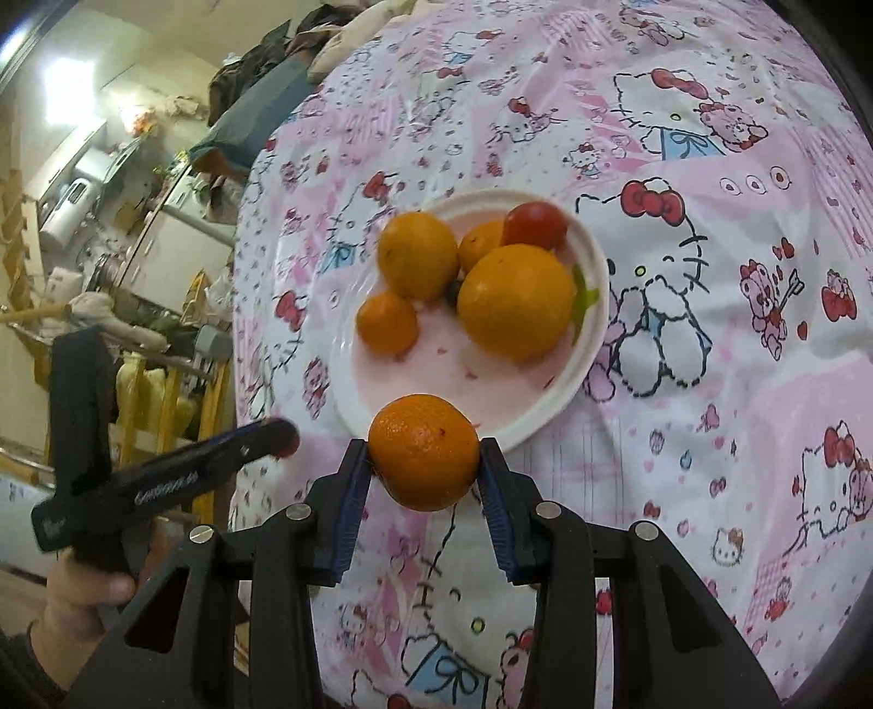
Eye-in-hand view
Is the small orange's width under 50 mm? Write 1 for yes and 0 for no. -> 1
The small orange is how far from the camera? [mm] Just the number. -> 107
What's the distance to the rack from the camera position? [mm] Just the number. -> 1247
